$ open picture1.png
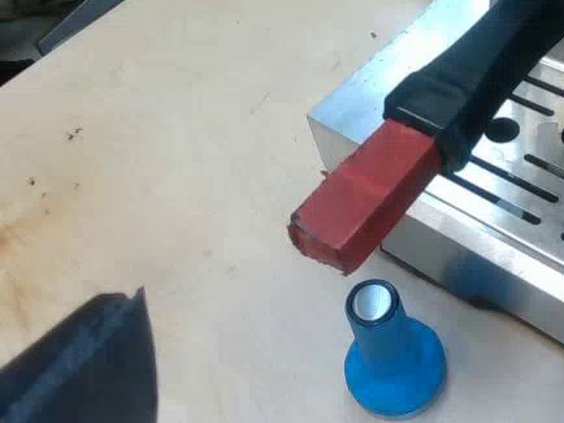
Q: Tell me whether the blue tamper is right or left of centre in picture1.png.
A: Right
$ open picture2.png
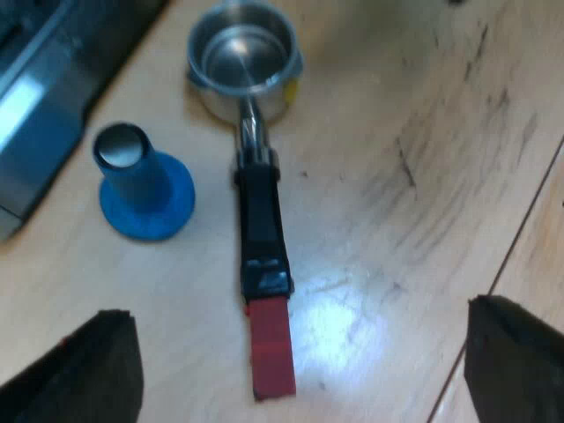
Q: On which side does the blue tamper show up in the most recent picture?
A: Left
